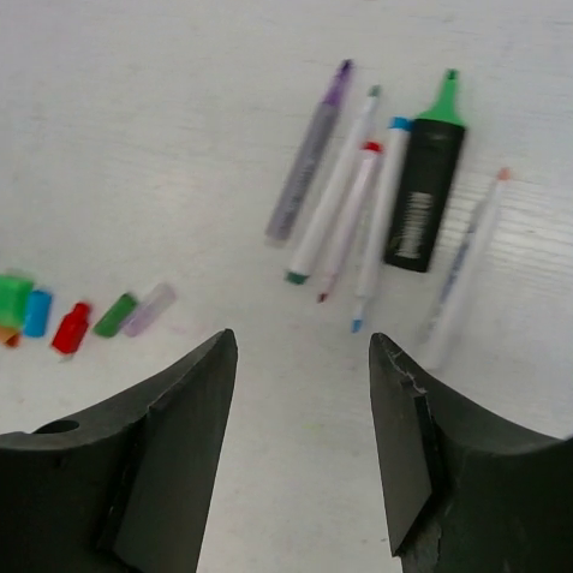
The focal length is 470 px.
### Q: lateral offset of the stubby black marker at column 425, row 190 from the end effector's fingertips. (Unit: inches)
right: 2.2 in

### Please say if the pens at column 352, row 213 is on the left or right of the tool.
right

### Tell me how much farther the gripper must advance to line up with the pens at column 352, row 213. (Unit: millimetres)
roughly 105 mm

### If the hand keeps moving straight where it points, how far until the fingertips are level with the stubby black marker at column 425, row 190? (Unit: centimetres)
roughly 10.2 cm

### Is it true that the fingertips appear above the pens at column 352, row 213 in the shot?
no

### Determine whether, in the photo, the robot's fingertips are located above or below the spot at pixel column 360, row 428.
above

